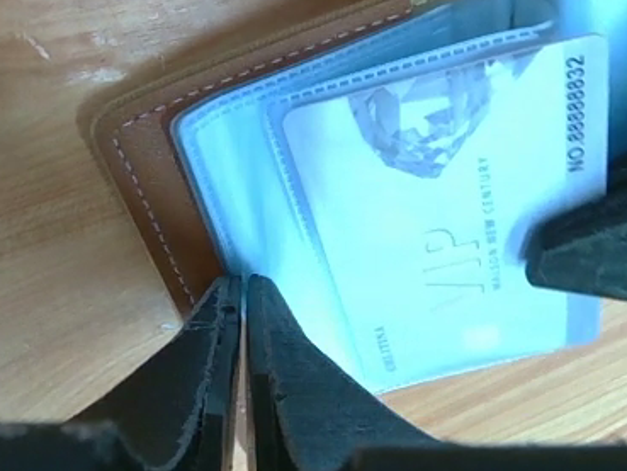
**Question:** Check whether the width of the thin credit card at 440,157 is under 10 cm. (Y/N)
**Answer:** Y

